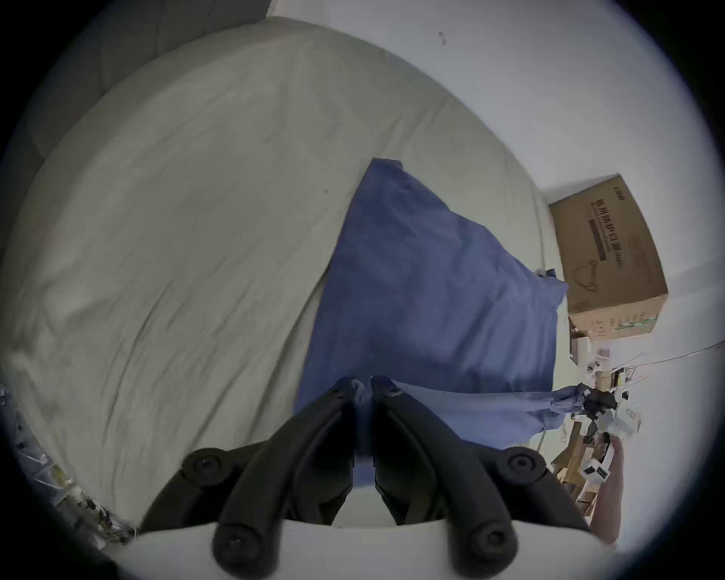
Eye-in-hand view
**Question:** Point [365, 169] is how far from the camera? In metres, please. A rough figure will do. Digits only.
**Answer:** 0.23

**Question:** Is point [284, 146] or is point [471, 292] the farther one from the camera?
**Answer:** point [471, 292]

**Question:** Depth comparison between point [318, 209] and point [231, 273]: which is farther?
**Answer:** point [318, 209]

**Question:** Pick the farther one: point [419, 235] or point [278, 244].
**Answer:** point [419, 235]

